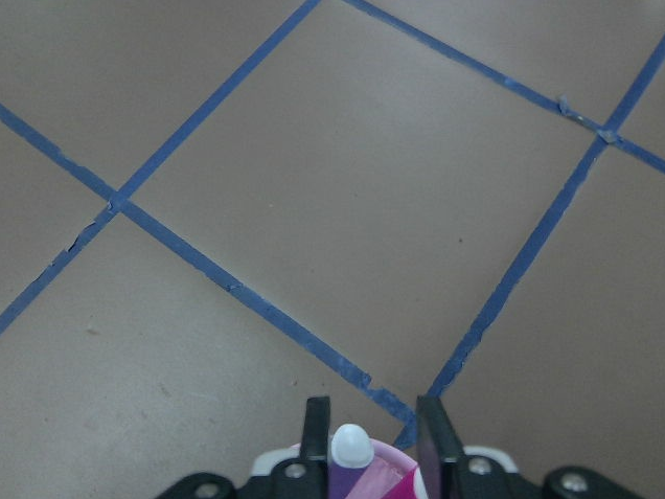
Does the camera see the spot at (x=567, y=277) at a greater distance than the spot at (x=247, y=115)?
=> No
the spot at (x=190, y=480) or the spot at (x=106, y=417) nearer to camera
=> The spot at (x=190, y=480)
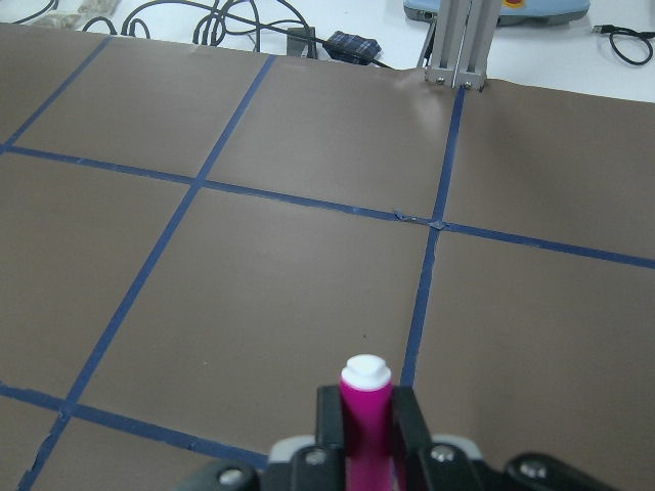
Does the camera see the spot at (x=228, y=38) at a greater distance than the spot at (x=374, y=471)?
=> Yes
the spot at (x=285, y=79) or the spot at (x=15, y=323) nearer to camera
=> The spot at (x=15, y=323)
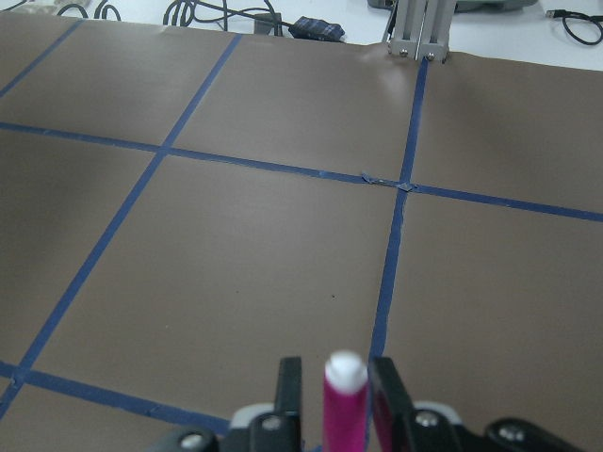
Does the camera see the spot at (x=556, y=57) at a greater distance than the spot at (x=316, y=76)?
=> Yes
